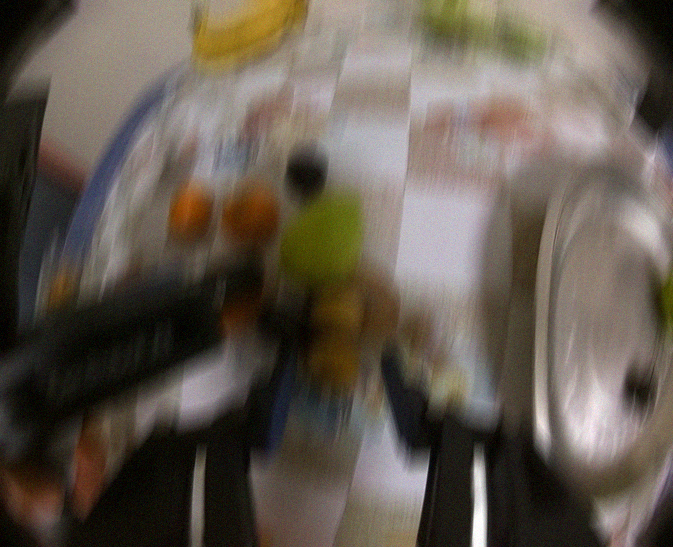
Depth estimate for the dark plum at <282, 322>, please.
roughly 12.1 cm
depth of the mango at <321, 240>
roughly 11.4 cm
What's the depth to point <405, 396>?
roughly 8.1 cm
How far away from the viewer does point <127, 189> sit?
roughly 25.0 cm
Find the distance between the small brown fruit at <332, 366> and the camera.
roughly 11.1 cm
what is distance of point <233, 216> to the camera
roughly 13.5 cm
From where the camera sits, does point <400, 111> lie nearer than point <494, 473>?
nope
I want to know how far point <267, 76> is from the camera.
roughly 21.2 cm
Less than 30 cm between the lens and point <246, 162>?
yep
